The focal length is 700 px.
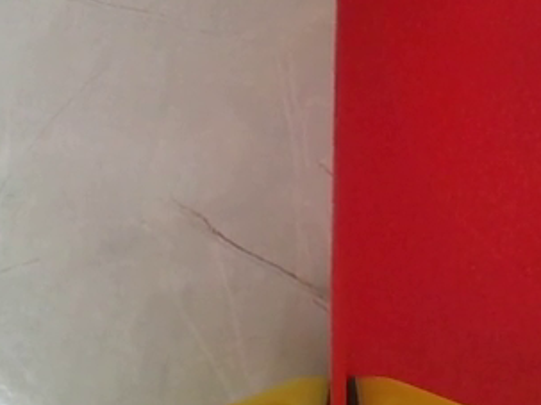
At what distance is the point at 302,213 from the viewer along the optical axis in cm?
11.1

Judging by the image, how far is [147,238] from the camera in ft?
0.366

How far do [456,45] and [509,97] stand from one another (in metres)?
0.012

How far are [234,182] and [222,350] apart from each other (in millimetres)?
26

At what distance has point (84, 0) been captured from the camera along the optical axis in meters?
0.113

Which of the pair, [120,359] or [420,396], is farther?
[120,359]

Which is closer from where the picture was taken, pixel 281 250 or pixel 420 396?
pixel 420 396

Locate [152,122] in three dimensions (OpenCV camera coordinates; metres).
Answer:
(-0.018, -0.013, 0.112)

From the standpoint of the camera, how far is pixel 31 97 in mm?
112

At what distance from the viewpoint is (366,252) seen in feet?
0.346

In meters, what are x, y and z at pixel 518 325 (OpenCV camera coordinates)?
(0.039, 0.019, 0.109)

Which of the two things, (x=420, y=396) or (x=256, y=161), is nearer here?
(x=420, y=396)

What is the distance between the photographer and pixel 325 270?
0.111 m

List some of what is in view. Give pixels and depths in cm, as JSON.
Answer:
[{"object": "red paper", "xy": [538, 129], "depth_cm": 10.8}]

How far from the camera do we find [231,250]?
111 mm

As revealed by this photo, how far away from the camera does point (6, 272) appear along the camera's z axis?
0.111 metres

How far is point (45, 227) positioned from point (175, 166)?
0.022 metres
